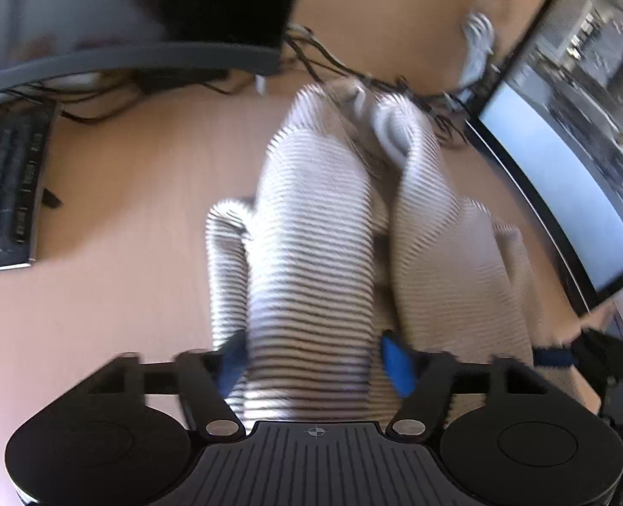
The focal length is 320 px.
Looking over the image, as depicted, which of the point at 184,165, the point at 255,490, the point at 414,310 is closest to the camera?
the point at 255,490

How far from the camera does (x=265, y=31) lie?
0.16 m

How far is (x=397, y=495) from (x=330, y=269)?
0.10 metres

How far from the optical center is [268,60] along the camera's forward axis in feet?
0.58

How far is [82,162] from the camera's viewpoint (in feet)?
0.66

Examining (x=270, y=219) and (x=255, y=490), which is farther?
(x=270, y=219)

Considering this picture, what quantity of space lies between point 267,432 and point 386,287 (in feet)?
0.48

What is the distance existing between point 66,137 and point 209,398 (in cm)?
28.0

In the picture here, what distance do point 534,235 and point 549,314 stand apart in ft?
0.42

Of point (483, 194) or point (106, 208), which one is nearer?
point (106, 208)

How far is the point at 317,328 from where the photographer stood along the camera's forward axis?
0.12 m

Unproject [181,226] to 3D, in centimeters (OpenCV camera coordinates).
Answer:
(-8.8, -1.8, 20.0)

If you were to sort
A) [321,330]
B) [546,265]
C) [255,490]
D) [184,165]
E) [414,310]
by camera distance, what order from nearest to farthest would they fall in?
[255,490]
[321,330]
[414,310]
[184,165]
[546,265]

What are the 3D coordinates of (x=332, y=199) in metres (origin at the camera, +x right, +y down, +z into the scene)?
(0.010, -0.026, 0.149)

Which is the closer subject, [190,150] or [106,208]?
[106,208]

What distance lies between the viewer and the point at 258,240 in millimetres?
137

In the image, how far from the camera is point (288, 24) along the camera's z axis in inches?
6.28

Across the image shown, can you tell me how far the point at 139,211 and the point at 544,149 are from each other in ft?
1.57

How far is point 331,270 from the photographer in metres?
0.13

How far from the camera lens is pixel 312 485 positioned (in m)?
0.04

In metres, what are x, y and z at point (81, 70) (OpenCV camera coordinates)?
(-0.144, -0.115, 0.132)

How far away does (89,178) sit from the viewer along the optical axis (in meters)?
0.20

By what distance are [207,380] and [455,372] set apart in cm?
7.1
